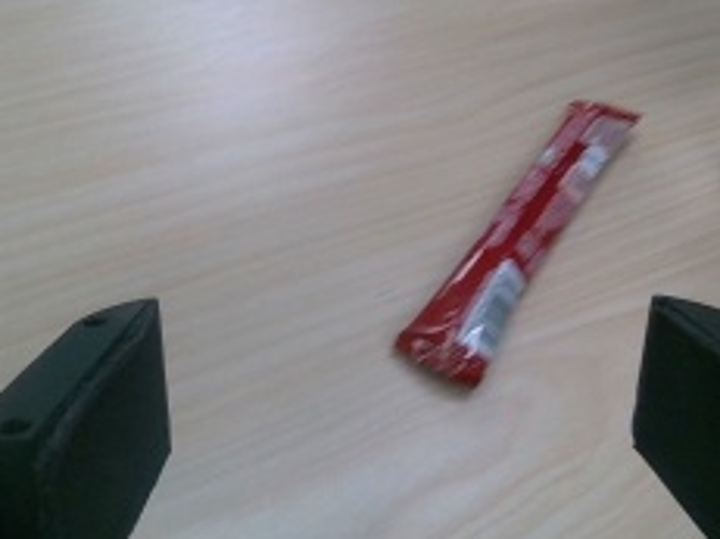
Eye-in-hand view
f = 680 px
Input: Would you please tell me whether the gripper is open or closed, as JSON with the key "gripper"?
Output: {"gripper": "open"}
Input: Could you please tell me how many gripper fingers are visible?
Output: Two fingers
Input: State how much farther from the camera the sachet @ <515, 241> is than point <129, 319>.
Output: Depth difference is 135 millimeters.
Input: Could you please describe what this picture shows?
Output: A slim red packet with a pale label lies on a light wood-grain surface, between the two dark fingers of a gripper.
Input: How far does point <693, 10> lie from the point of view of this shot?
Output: Approximately 355 millimeters.
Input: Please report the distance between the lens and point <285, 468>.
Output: The depth is 174 millimeters.
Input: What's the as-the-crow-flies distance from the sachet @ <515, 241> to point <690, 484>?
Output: My estimate is 140 millimeters.
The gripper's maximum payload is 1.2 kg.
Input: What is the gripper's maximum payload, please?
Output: 1.2 kg
